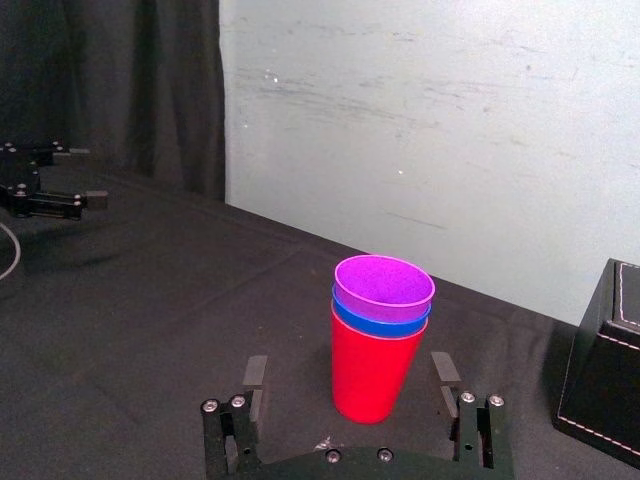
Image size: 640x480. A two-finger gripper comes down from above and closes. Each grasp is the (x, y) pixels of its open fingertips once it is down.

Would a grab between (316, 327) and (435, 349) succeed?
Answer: Yes

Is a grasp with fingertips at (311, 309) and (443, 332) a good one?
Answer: Yes

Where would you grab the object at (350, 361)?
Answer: [[315, 300], [442, 326]]

